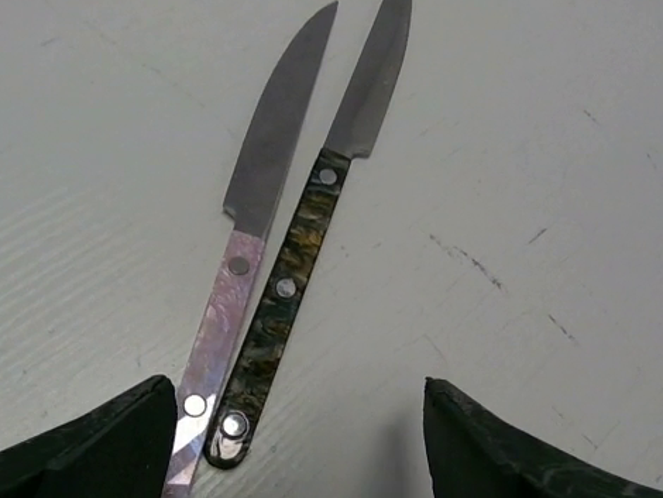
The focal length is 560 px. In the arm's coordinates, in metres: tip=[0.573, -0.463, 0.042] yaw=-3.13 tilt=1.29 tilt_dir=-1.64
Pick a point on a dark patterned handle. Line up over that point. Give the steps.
Dark patterned handle: pixel (263, 347)
Going straight down, the gripper lands at: (282, 410)
Offset right in the image ≈ -0.008 m
Offset up in the image ≈ 0.017 m
Image right, in the arm's axes = (cos(yaw), sin(yaw)) = (cos(-3.13), sin(-3.13)) = (-1.000, -0.012)
Image up, in the arm's axes = (-sin(yaw), cos(yaw)) = (0.012, -1.000)
Move = offset right * image right + offset up * image up = -0.008 * (-1.000, -0.012) + 0.017 * (0.012, -1.000) = (0.008, -0.017) m
New position = tip + move = (0.573, -0.463) + (0.008, -0.017) = (0.581, -0.480) m
Length of the move = sqrt(0.008^2 + (-0.017)^2) = 0.019 m
Lined up before moving (within 0.02 m)? 0.019 < 0.02, so yes
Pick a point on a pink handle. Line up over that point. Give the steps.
Pink handle: pixel (206, 371)
Going straight down, the gripper lands at: (282, 410)
Offset right in the image ≈ -0.024 m
Offset up in the image ≈ 0.008 m
Image right, in the arm's axes = (cos(yaw), sin(yaw)) = (cos(-3.13), sin(-3.13)) = (-1.000, -0.012)
Image up, in the arm's axes = (-sin(yaw), cos(yaw)) = (0.012, -1.000)
Move = offset right * image right + offset up * image up = -0.024 * (-1.000, -0.012) + 0.008 * (0.012, -1.000) = (0.024, -0.008) m
New position = tip + move = (0.573, -0.463) + (0.024, -0.008) = (0.597, -0.471) m
Length of the move = sqrt(0.024^2 + (-0.008)^2) = 0.025 m
Lined up before moving (within 0.02 m)? 0.025 >= 0.02, so no
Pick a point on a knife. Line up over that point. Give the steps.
Knife: pixel (357, 122)
Going straight down, the gripper lands at: (282, 410)
Offset right in the image ≈ 0.024 m
Offset up in the image ≈ 0.113 m
Image right, in the arm's axes = (cos(yaw), sin(yaw)) = (cos(-3.13), sin(-3.13)) = (-1.000, -0.012)
Image up, in the arm's axes = (-sin(yaw), cos(yaw)) = (0.012, -1.000)
Move = offset right * image right + offset up * image up = 0.024 * (-1.000, -0.012) + 0.113 * (0.012, -1.000) = (-0.023, -0.113) m
New position = tip + move = (0.573, -0.463) + (-0.023, -0.113) = (0.550, -0.576) m
Length of the move = sqrt((-0.023)^2 + (-0.113)^2) = 0.115 m
Lined up before moving (within 0.02 m)? 0.115 >= 0.02, so no
